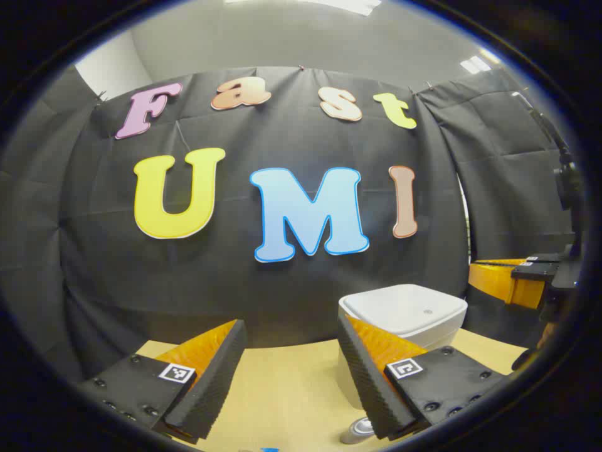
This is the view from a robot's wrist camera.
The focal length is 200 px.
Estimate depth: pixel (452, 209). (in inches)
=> 27.4
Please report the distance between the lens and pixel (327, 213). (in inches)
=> 24.2
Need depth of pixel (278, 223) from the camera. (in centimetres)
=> 59.6
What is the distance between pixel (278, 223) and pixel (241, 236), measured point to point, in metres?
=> 0.118
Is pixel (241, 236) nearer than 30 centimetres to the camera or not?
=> no
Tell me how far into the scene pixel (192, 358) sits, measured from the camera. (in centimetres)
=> 8.0
